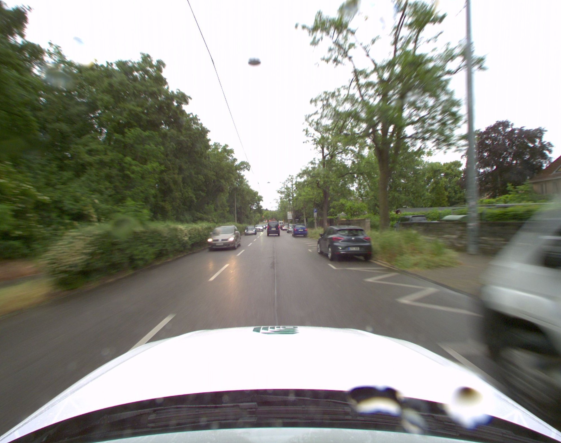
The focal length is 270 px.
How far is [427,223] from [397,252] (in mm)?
6534

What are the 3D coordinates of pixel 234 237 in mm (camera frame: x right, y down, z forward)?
(-3031, 1047, 17720)

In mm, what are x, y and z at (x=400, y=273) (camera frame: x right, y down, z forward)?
(3931, 1672, 9155)

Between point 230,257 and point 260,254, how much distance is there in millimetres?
1552

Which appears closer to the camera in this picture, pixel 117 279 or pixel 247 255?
pixel 117 279

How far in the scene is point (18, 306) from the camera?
17.7ft

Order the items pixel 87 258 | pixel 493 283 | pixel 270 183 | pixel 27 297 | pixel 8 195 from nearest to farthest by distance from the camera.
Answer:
pixel 493 283 < pixel 27 297 < pixel 87 258 < pixel 8 195 < pixel 270 183

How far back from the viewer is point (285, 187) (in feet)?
232

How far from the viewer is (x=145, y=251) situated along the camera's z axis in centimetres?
1010

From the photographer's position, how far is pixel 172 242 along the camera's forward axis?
13256 millimetres

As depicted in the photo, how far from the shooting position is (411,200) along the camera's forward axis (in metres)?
42.1

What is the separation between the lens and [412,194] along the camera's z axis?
4137 cm

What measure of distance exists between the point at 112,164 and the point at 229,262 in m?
15.1

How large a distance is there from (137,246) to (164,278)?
2471 mm

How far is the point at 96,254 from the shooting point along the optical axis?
761 centimetres

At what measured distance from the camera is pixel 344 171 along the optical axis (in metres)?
28.9

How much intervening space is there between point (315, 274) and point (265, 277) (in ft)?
5.01

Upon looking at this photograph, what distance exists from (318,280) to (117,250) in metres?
6.28

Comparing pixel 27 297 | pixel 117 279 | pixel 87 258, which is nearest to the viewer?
pixel 27 297

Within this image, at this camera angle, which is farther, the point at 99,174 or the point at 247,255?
the point at 99,174

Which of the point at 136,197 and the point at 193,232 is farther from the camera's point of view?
the point at 136,197

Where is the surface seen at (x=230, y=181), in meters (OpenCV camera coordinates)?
(-9.29, -7.37, 50.55)

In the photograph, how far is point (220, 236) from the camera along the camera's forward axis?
57.2ft
